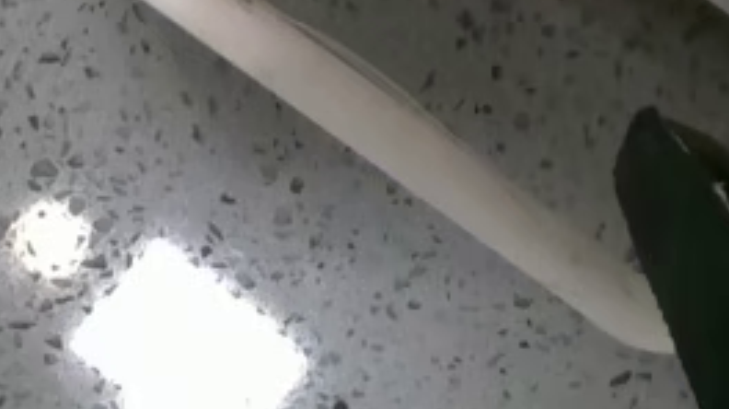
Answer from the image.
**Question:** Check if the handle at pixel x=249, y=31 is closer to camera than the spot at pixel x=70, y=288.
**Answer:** yes

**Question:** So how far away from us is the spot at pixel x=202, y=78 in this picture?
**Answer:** 17.5 centimetres

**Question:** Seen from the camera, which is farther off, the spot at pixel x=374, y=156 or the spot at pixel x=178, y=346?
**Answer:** the spot at pixel x=178, y=346

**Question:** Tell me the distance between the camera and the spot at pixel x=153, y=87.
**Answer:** 17.6 centimetres

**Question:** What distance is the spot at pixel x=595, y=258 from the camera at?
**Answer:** 13.8 centimetres

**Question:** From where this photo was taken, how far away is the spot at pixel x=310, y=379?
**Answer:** 18.9 centimetres

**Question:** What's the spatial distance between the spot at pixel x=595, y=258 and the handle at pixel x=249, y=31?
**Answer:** 6.1 centimetres

